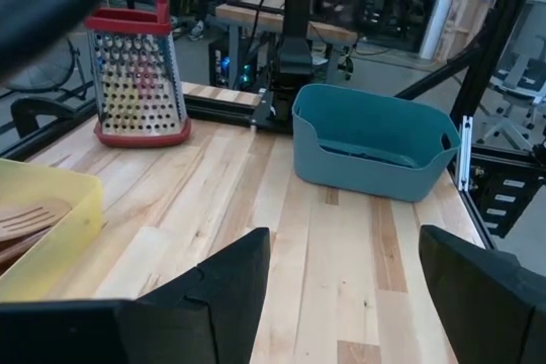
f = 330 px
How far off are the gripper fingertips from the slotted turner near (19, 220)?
438 mm
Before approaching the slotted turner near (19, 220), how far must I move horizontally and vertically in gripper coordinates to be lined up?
left 352 mm / down 109 mm
